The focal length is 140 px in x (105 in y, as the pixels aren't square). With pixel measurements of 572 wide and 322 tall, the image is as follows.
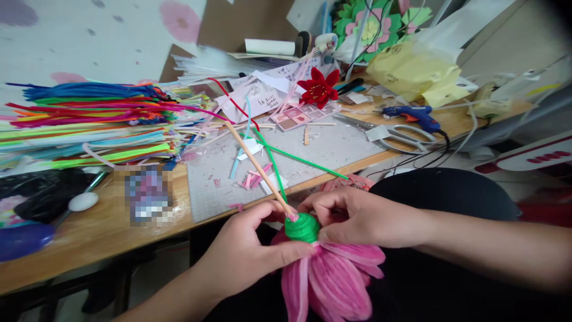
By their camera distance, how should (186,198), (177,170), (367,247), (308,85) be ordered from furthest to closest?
(308,85) → (177,170) → (186,198) → (367,247)

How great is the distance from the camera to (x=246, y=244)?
128 mm

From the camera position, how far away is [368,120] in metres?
0.37

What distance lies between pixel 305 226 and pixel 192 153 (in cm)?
36.5

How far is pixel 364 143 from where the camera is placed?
321 millimetres

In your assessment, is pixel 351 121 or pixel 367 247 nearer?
pixel 367 247

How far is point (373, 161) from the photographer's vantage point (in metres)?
0.29

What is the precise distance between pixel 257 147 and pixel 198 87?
455mm

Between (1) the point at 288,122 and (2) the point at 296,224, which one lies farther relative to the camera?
(1) the point at 288,122

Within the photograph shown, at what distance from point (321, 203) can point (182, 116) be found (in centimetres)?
53.6

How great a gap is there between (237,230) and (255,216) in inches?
0.86

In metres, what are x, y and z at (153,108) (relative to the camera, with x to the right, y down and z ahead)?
(-0.273, -0.140, 0.289)

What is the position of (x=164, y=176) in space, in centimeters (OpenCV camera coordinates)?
(-28.6, 5.5, 32.8)

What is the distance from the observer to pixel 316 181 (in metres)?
0.28

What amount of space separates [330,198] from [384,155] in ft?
0.76

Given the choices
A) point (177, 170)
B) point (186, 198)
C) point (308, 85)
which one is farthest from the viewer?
point (308, 85)

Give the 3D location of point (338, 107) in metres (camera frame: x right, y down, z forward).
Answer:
(0.156, -0.204, 0.411)

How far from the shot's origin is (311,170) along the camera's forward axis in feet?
0.96

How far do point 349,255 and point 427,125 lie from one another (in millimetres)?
390

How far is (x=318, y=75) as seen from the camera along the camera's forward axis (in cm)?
37.0

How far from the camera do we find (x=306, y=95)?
0.42 meters

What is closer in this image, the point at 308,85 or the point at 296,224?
the point at 296,224

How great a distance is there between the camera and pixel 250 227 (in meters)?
0.14
